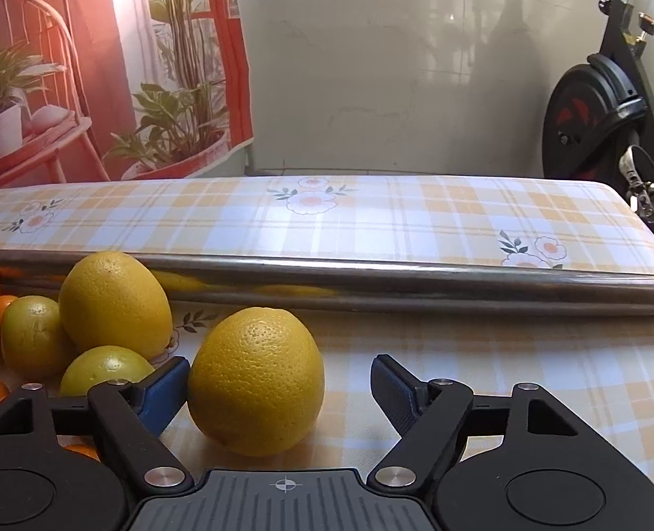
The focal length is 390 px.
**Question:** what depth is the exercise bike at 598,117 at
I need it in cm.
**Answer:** Around 75.1 centimeters.

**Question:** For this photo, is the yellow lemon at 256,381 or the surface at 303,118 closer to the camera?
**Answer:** The yellow lemon at 256,381.

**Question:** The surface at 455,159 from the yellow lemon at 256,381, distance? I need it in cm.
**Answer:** Around 132.1 centimeters.

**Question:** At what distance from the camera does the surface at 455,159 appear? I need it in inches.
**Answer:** Around 50.3 inches.

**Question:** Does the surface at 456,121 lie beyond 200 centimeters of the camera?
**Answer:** No.

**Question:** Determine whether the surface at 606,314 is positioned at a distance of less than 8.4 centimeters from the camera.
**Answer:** No.

